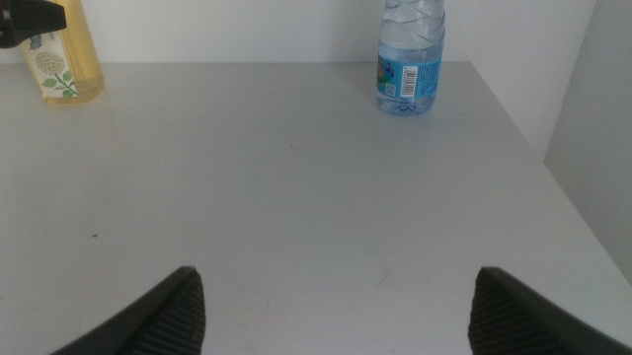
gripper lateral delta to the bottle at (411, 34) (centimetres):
right: 8.3
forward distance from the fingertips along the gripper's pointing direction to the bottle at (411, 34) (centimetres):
35.0
